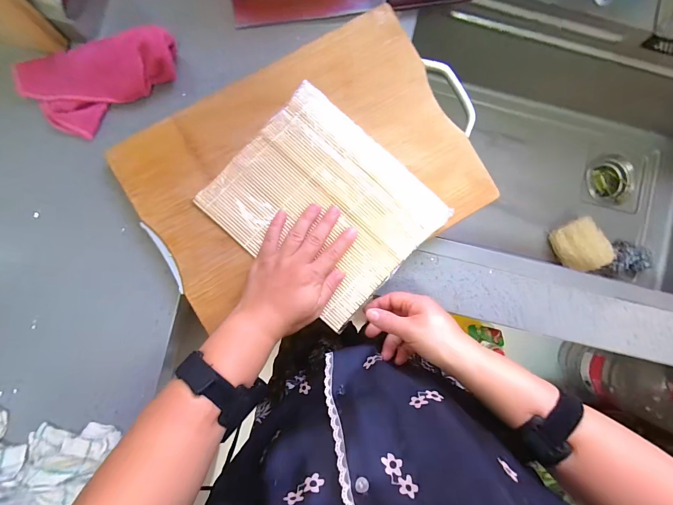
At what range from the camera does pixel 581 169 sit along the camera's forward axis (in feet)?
2.174

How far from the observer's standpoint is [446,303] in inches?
16.43

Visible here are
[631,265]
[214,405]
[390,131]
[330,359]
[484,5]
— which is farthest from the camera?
[631,265]

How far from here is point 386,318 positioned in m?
0.357

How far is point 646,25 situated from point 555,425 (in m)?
0.570

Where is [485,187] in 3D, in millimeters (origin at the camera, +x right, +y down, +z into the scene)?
(188, -82, 402)

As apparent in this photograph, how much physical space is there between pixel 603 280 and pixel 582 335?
0.257 ft

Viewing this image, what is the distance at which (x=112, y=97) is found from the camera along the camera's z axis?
369mm

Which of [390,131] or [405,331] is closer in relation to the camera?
[405,331]

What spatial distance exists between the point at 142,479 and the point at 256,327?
0.456 feet

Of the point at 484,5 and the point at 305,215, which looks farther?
the point at 484,5

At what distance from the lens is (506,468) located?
9.70 inches

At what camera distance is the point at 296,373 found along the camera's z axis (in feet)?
1.516

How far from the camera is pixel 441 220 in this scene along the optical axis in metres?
0.391

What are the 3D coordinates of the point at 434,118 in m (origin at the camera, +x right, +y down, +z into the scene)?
(0.123, -0.168, 0.399)

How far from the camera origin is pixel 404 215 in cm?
38.5

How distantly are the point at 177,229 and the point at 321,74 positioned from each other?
25.6 cm

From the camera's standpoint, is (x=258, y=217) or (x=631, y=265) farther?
(x=631, y=265)

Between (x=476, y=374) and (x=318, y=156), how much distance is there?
0.292 metres

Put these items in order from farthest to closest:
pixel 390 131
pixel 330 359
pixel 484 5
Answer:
pixel 484 5
pixel 390 131
pixel 330 359

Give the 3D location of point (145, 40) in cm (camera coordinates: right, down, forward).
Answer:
(-20.9, -23.2, 34.9)

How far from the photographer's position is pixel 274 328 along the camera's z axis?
328mm

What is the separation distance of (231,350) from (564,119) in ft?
2.579
